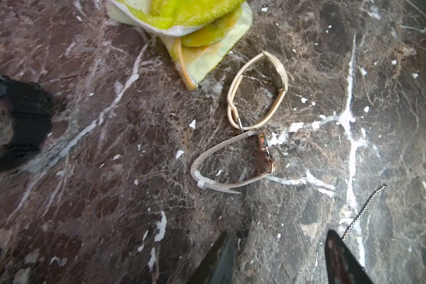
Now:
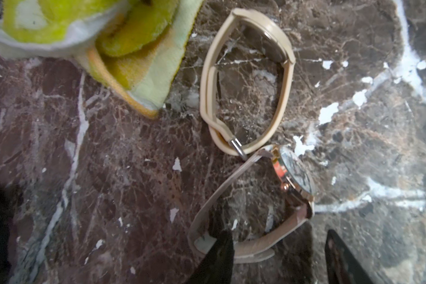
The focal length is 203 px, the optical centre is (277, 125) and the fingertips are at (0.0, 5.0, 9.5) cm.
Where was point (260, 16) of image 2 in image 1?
[277, 60]
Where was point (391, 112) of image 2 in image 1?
[330, 139]
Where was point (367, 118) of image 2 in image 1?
[316, 137]
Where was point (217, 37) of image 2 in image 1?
[250, 61]
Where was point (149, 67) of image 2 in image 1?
[196, 59]
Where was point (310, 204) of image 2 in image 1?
[269, 174]
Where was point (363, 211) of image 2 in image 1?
[299, 188]
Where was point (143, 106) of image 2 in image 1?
[191, 80]
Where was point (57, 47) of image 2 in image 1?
[163, 32]
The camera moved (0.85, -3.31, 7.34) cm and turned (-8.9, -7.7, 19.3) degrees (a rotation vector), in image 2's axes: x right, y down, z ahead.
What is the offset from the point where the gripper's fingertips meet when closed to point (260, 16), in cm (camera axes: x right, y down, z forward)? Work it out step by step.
Match in image 1: (277, 60)
Lens distortion: small, but non-square pixels can throw off triangulation
Depth: about 9.7 cm
Right of the camera: about -0.8 cm
Down from the camera: about -4.9 cm
Offset = (right, down, depth) - fingertips = (-0.8, -4.9, 9.7) - (0.0, 5.0, 9.5) = (-0.8, -9.9, 0.2) cm
Between the fingers? no
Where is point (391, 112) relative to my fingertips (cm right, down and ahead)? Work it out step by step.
Match in image 1: (330, 139)
Lens distortion: small
Corrected for the turn = (330, 139) rotated by (8.9, 7.7, -19.3) degrees = (357, 84)
Disparity in x = 357 - 391 = -34 px
Pixels from centre = 357 - 277 = 80 px
Depth = (focal length * move right - pixels from centre * move ahead) / disparity = (203 * 0.85 - 80 * 7.34) / (-34) = (172.55 - 587.2) / (-34) = -414.65 / (-34) = 12.2 cm
Right of the camera = (x - centre x) * depth / focal length = (391 - 277) * 12.2 / 203 = 6.9 cm
Down from the camera = (y - centre y) * depth / focal length = (112 - 125) * 12.2 / 203 = -0.8 cm
Offset = (right, down, depth) - fingertips = (6.9, -0.8, 12.2) - (0.0, 5.0, 9.5) = (6.9, -5.8, 2.7) cm
Between the fingers? no
